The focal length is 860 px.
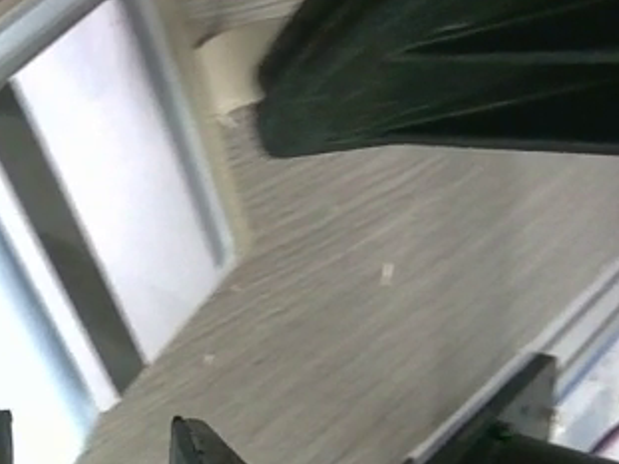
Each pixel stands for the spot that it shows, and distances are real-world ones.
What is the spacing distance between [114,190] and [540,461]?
0.303m

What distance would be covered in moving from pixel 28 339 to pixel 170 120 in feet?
0.231

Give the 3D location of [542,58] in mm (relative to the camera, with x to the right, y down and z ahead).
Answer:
(38, -29, 165)

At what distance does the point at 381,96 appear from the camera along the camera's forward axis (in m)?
0.177

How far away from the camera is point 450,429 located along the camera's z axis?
17.12 inches

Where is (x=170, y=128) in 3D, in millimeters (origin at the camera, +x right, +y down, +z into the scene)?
(-36, -27, 222)

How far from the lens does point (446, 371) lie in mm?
419

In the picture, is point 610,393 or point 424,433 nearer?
point 424,433

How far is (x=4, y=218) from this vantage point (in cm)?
17.2

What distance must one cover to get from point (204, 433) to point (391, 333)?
24.2 centimetres

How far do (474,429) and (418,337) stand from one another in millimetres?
83

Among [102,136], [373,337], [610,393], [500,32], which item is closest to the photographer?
[500,32]

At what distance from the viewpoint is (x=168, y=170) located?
8.79 inches

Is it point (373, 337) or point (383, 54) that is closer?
point (383, 54)

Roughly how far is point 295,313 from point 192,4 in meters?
0.113

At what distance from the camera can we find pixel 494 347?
18.35 inches

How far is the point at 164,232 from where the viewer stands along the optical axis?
0.222 m

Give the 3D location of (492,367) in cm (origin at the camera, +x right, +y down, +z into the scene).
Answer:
(9.1, 7.1, 47.2)

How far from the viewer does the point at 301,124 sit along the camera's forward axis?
0.183 metres

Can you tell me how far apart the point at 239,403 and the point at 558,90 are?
0.145 metres

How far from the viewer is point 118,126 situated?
0.666 feet

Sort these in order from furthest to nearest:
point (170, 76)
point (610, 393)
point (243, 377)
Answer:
point (610, 393) → point (243, 377) → point (170, 76)

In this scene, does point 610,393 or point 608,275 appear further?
point 610,393
